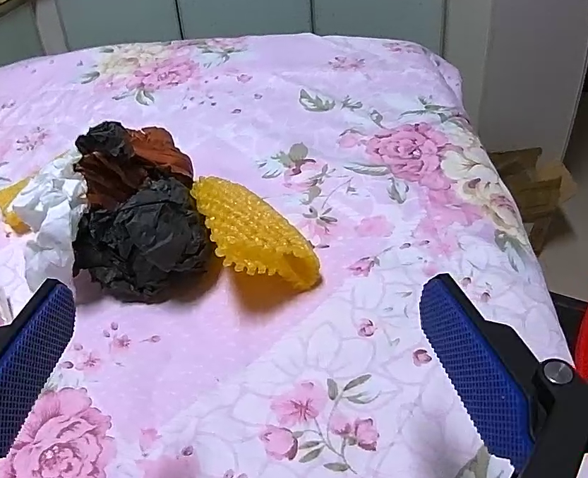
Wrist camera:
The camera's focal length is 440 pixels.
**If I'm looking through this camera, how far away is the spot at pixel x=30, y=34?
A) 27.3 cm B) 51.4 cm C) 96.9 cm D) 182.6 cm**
C

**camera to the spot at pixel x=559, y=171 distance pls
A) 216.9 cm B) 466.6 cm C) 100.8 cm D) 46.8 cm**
C

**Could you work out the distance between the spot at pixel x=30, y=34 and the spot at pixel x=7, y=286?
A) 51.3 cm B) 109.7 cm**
B

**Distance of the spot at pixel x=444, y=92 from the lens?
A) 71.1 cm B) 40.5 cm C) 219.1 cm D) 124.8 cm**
B

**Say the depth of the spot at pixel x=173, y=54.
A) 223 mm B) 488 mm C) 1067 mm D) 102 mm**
B

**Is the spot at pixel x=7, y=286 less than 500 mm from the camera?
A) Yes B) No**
A

